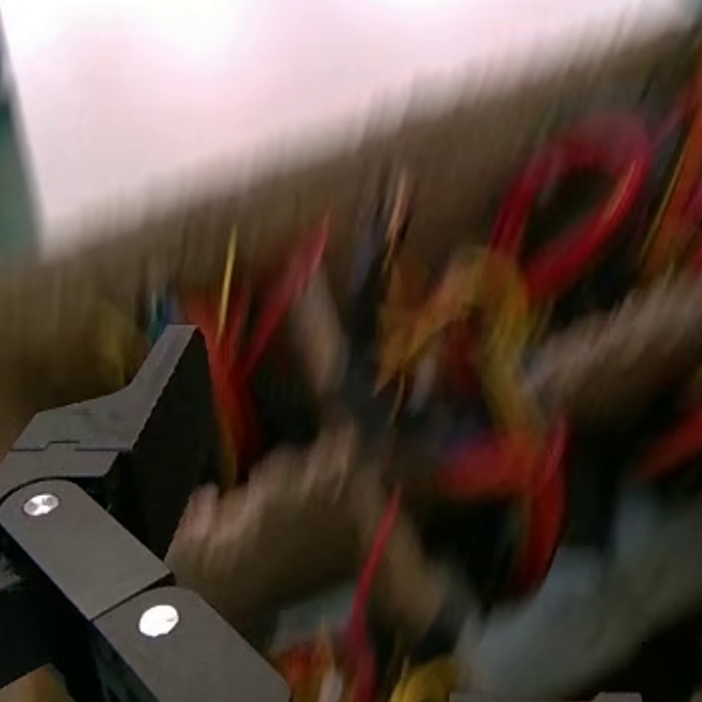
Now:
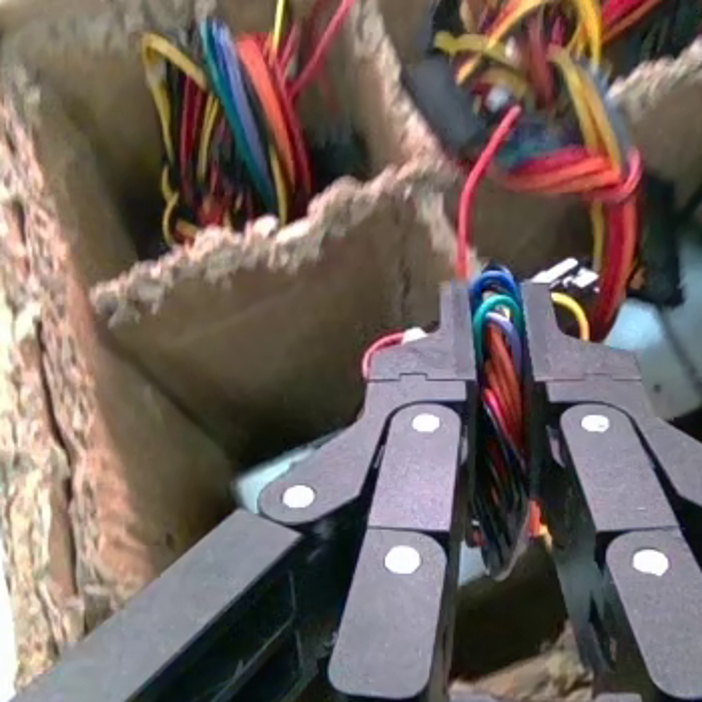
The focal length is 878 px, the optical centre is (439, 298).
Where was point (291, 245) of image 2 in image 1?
[230, 532]
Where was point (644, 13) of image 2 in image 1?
[575, 275]
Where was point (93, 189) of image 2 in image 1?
hidden
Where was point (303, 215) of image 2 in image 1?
[251, 473]
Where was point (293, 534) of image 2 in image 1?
on the gripper
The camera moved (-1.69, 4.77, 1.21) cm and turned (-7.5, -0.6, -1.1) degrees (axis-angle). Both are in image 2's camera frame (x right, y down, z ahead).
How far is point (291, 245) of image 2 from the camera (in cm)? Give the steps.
Match in image 1: (230, 532)
Lens distortion: small
Without the rotation = (230, 532) rotated by (7.5, 0.6, 1.1) degrees = (242, 408)
Disparity in y = 408 - 245 = 163 px
Pixels from centre = 408 - 298 = 110 px
Depth = (focal length × move down - pixels from centre × move ahead) / disparity = (878 × 4.77 - 110 × 1.21) / 163 = (4188.06 - 133.1) / 163 = 4054.96 / 163 = 24.9 cm
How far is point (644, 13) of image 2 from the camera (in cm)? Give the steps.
Match in image 1: (575, 275)
Lens distortion: small
Without the rotation = (575, 275) rotated by (7.5, 0.6, 1.1) degrees = (588, 162)
Disparity in y = 162 - 13 = 149 px
Pixels from centre = 162 - 298 = -136 px
Depth = (focal length × move down - pixels from centre × move ahead) / disparity = (878 × 4.77 - (-136) × 1.21) / 149 = (4188.06 - (-164.56)) / 149 = 4352.62 / 149 = 29.2 cm
